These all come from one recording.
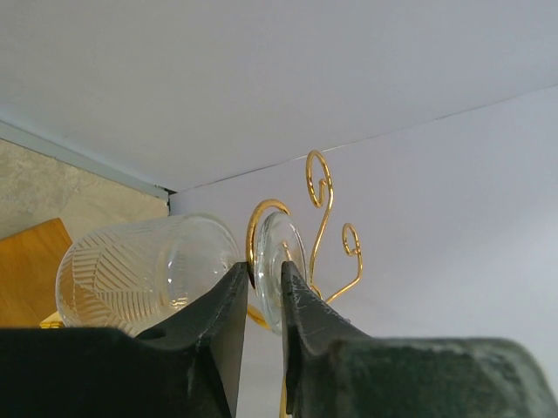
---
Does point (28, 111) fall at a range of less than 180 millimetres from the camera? No
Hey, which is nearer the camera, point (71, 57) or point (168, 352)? point (168, 352)
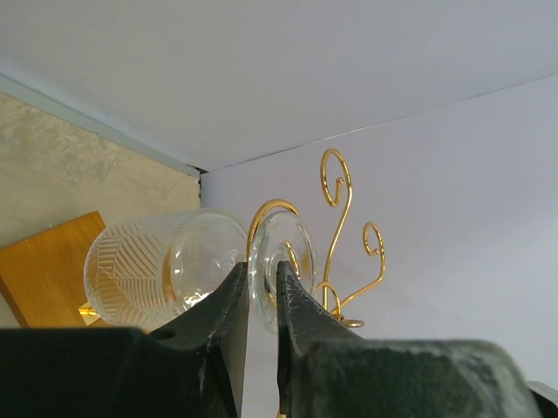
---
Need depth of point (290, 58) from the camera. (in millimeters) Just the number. 426
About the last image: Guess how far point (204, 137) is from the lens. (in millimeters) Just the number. 597
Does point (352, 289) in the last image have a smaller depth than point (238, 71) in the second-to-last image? No
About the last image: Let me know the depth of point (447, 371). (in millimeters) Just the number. 31
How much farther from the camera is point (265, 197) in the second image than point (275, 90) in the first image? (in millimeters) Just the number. 236
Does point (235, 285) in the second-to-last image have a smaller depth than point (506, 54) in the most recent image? Yes
